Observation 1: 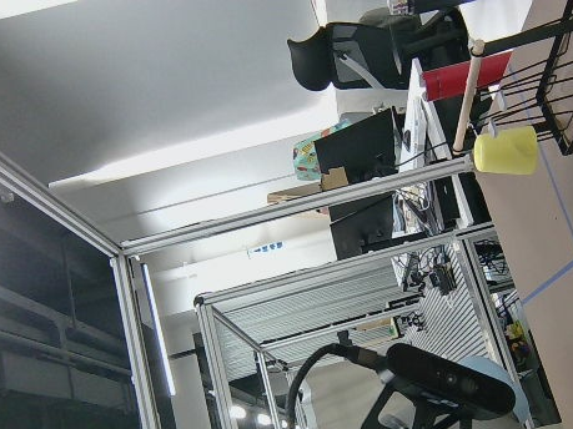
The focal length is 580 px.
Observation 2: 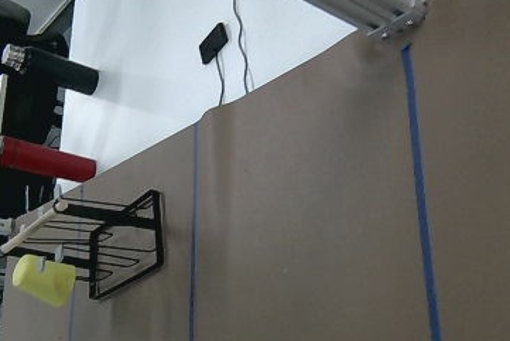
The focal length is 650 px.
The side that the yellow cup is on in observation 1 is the right.
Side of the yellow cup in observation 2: left.
